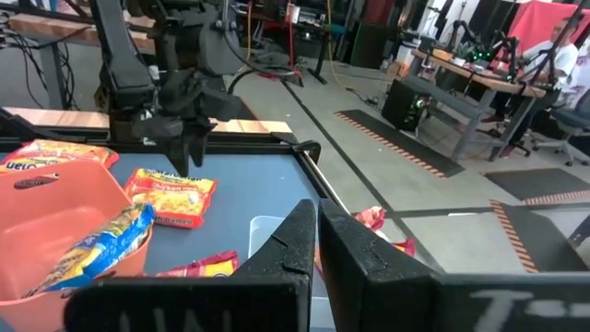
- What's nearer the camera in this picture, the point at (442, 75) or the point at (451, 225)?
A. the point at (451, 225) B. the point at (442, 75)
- A
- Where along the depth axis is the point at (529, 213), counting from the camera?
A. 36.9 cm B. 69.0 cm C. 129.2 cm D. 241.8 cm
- D
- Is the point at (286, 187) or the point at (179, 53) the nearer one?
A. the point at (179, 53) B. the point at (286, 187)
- A
